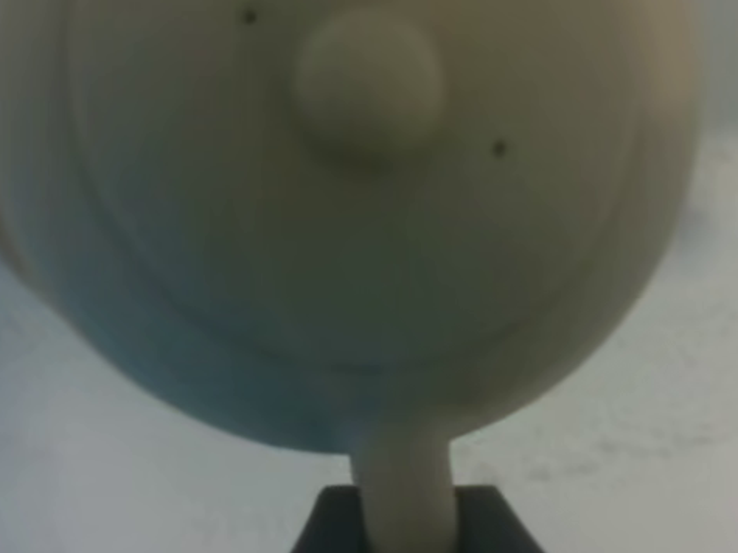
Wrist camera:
From the camera's point of view, is pixel (689,13) or pixel (53,424) farther away? Return JSON. Answer: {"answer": "pixel (53,424)"}
From this vantage point, how far off is pixel (687,232) in cm? Return JSON. Answer: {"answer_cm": 18.0}
Based on this photo, what's the distance between pixel (689,13) and pixel (53,424) in cm? Return JSON. Answer: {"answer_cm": 14.6}
